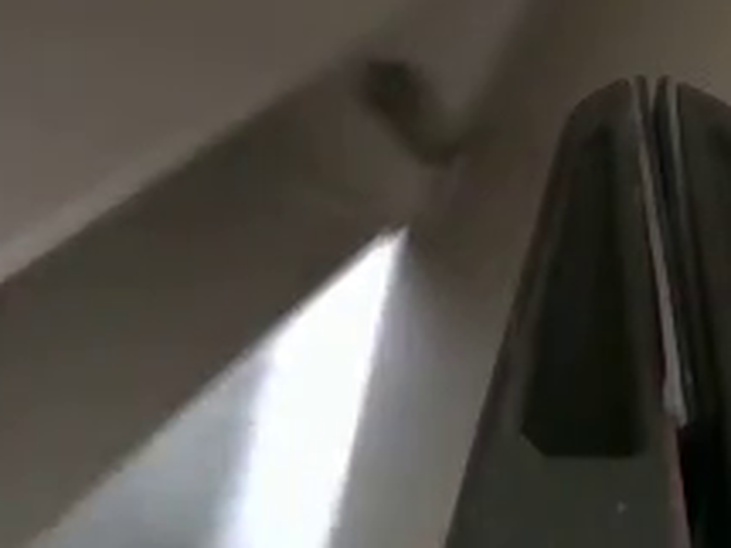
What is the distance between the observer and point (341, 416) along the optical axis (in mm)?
767

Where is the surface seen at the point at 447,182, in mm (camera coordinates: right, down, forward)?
(49, -54, 641)

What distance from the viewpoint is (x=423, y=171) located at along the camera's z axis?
627 millimetres

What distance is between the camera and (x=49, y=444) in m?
0.569

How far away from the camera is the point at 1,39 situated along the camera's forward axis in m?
0.354

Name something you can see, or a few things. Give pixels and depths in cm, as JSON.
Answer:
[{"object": "inner shelf", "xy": [100, 131], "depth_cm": 34.9}]

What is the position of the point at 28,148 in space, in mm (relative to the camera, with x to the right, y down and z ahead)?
(-95, -37, 338)

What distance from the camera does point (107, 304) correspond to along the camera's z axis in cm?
61.4

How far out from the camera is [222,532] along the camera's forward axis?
705 millimetres

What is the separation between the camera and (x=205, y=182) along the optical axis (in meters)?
0.671

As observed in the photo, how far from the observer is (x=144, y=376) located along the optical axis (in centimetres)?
60.1

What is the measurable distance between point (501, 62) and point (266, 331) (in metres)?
0.200

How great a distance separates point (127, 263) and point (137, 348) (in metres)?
0.050

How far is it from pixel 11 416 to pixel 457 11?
0.290 m
